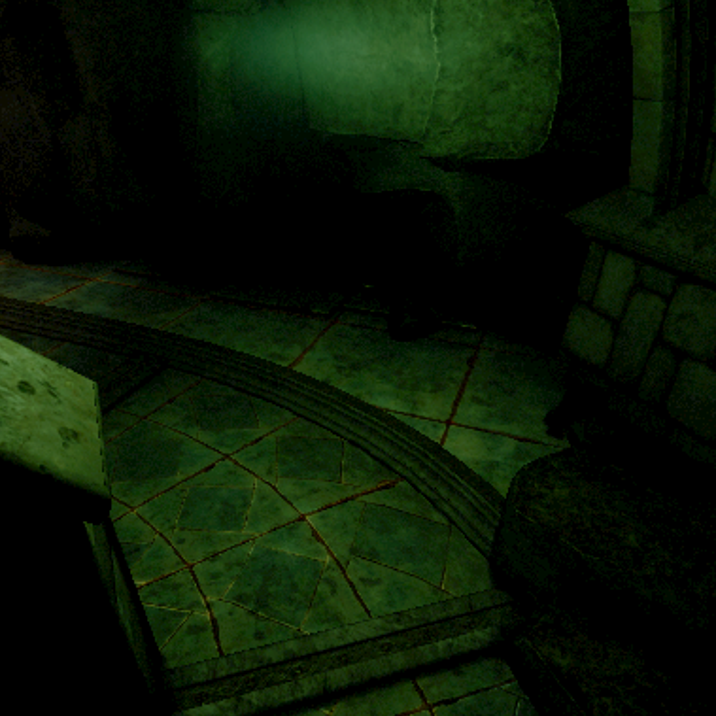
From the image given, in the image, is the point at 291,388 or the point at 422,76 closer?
the point at 422,76

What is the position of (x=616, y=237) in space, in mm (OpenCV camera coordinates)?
(2506, -1136, 6193)

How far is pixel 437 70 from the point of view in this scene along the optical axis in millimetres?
6194

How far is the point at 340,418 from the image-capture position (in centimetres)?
661

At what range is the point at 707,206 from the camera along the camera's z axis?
5.64 meters

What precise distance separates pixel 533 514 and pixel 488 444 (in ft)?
5.18

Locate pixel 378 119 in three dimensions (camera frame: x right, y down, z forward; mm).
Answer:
(216, -2680, 7293)

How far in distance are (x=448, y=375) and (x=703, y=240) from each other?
2.94 meters

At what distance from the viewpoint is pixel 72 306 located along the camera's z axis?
867cm

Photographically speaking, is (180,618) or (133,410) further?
(133,410)

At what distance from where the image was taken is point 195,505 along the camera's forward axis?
534 centimetres

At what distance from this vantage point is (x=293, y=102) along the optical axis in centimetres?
928

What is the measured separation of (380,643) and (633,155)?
489 centimetres

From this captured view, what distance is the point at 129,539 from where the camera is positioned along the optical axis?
4898 millimetres

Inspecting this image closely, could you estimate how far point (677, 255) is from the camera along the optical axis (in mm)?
5508

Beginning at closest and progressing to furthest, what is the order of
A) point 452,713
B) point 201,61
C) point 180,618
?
point 452,713, point 180,618, point 201,61

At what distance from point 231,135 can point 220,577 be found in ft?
21.0

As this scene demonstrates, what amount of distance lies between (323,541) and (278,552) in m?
0.41

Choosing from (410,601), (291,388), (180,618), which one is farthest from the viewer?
(291,388)

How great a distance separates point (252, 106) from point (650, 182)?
5457 mm

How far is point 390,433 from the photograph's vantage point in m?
6.21

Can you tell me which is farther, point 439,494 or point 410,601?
point 439,494

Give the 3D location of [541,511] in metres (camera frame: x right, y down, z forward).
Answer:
(1.38, 1.18, 4.54)
